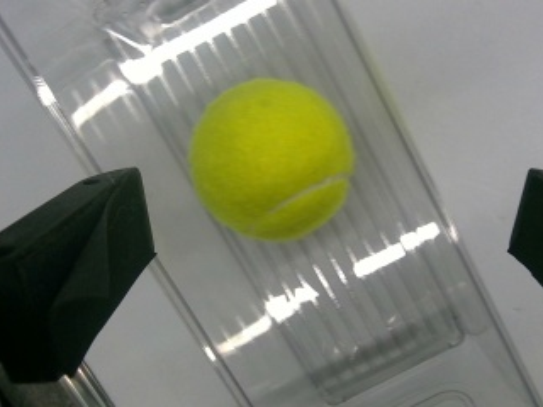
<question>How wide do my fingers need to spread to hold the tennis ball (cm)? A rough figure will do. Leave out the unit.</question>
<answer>6</answer>
